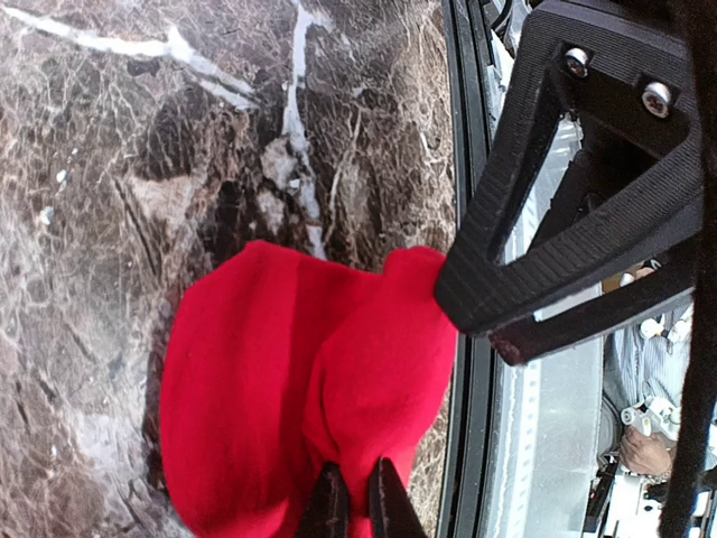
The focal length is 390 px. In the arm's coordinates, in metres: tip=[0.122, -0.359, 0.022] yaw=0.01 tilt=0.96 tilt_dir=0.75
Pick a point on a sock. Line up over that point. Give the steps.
Sock: at (291, 392)
Spot straight below the gripper: (322, 460)
Gap right in the picture ~ -0.016 m
Gap up in the picture ~ 0.023 m
Picture right, in the arm's axes = (cos(yaw), sin(yaw)) = (cos(0.01), sin(0.01)) = (1.000, 0.010)
Picture up, in the arm's axes = (-sin(yaw), cos(yaw)) = (-0.010, 1.000)
Move = gap right * picture right + gap up * picture up = -0.016 * (1.000, 0.010) + 0.023 * (-0.010, 1.000) = (-0.016, 0.023) m
Target = tip + move = (0.122, -0.359) + (-0.016, 0.023) = (0.106, -0.336) m
Distance to move = sqrt((-0.016)**2 + 0.023**2) = 0.028 m
Lined up already (within 0.02 m)? 0.028 >= 0.02, so no
